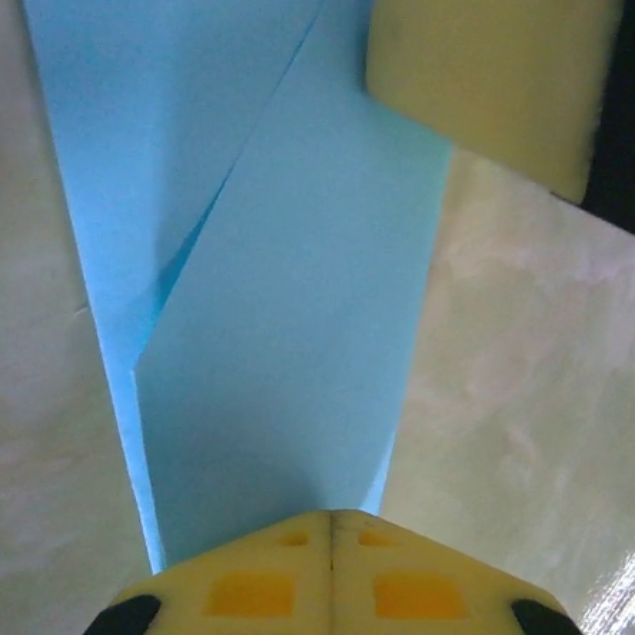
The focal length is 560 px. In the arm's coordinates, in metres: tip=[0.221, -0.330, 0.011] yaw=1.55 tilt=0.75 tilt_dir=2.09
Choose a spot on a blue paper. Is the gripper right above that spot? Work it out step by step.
Blue paper: pixel (273, 365)
Going straight down, the gripper lands at: (329, 502)
Error right in the picture: about -0.012 m
Error up in the picture: about 0.026 m
Picture right, in the arm's axes = (cos(yaw), sin(yaw)) = (cos(1.55), sin(1.55)) = (0.021, 1.000)
Picture up, in the arm's axes = (-sin(yaw), cos(yaw)) = (-1.000, 0.021)
Move = error right * picture right + error up * picture up = -0.012 * (0.021, 1.000) + 0.026 * (-1.000, 0.021) = (-0.026, -0.011) m
Goal = tip + move = (0.221, -0.330) + (-0.026, -0.011) = (0.195, -0.341) m
Distance to move = sqrt((-0.026)^2 + (-0.011)^2) = 0.028 m
Lined up (within 0.02 m)? 0.028 >= 0.02, so no
